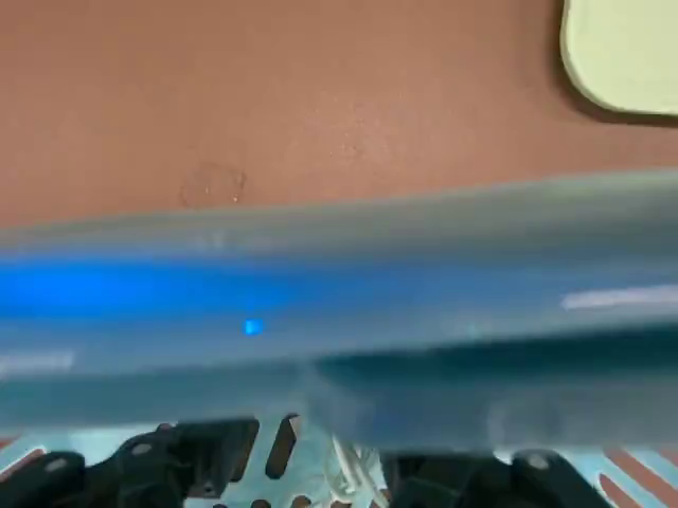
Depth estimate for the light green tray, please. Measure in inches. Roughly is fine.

Roughly 8 inches from the viewpoint.

